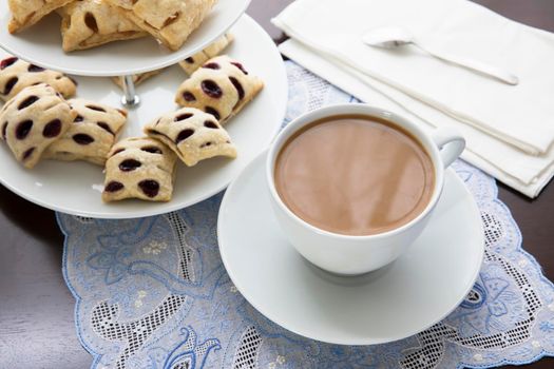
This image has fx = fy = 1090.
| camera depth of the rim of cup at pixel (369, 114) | 62.6 cm |
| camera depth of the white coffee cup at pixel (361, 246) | 57.0 cm |
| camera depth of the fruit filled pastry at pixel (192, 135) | 67.3 cm |
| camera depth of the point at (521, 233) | 67.1 cm |
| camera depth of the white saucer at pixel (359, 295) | 60.6 cm |
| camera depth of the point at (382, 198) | 58.6 cm |
